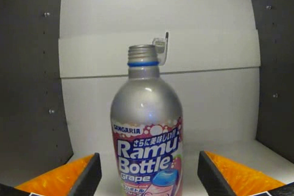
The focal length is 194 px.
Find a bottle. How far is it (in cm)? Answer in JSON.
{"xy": [147, 135], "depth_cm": 13.0}
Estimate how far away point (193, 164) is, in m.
0.265
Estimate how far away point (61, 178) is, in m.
0.093
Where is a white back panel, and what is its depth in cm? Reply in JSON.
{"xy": [158, 8], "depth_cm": 28.8}
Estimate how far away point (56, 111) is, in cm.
25.9
